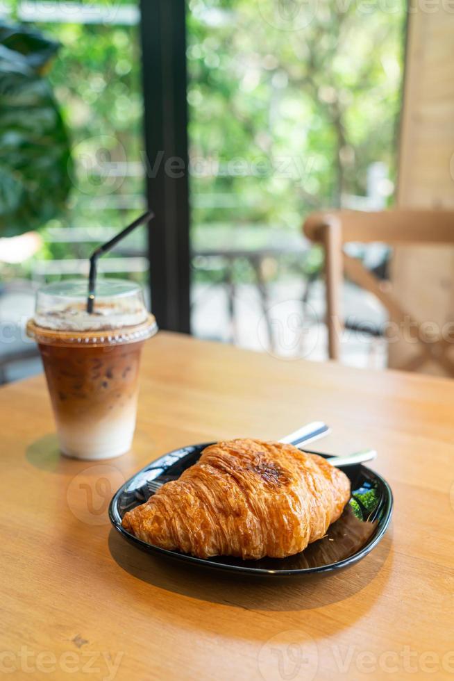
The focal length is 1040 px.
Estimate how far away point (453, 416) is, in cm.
97.0
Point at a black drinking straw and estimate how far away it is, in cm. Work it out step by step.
Pixel: (103, 251)
Edges: (87, 310), (148, 210)
Apparent size = sqrt((148 - 87)^2 + (310 - 210)^2) = 117 px
Physical size: about 9.5 cm
Depth = focal length * physical size / apparent size = 1040 * 9.5 / 117 = 84.4 cm
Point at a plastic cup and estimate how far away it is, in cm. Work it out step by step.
Pixel: (92, 362)
Edges: (84, 280), (96, 459)
Apparent size = sqrt((96 - 84)^2 + (459 - 280)^2) = 179 px
Physical size: about 14.7 cm
Depth = focal length * physical size / apparent size = 1040 * 14.7 / 179 = 85.4 cm
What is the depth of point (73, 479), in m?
0.832
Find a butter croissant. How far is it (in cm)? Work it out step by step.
Pixel: (245, 502)
Edges: (122, 523), (349, 486)
Apparent size = sqrt((349 - 122)^2 + (523 - 486)^2) = 230 px
Physical size: about 15.6 cm
Depth = focal length * physical size / apparent size = 1040 * 15.6 / 230 = 70.5 cm
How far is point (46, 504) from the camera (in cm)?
79.4
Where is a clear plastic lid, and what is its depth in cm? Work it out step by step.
Pixel: (94, 324)
Edges: (35, 313), (150, 315)
Apparent size = sqrt((150 - 35)^2 + (315 - 313)^2) = 115 px
Physical size: about 9.4 cm
Depth = focal length * physical size / apparent size = 1040 * 9.4 / 115 = 85.0 cm
